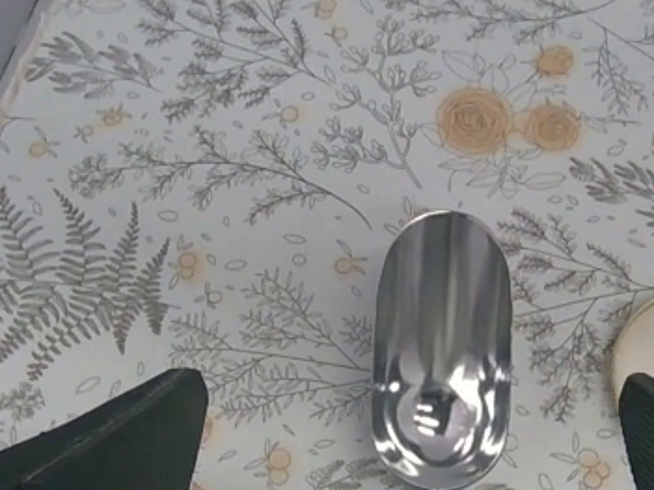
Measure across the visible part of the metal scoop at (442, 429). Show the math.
Physical size ~ 5.5 cm
Edge pixels: (373, 429), (505, 429)
Apparent size = 505 - 373 = 132 px
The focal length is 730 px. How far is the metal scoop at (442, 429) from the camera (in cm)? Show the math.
Distance = focal length * physical size / apparent size = 730 * 5.5 / 132 = 30.4 cm
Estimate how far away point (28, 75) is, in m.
0.397
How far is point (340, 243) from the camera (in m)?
0.366
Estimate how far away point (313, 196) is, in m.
0.373
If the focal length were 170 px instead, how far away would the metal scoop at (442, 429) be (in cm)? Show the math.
Distance = focal length * physical size / apparent size = 170 * 5.5 / 132 = 7.1 cm
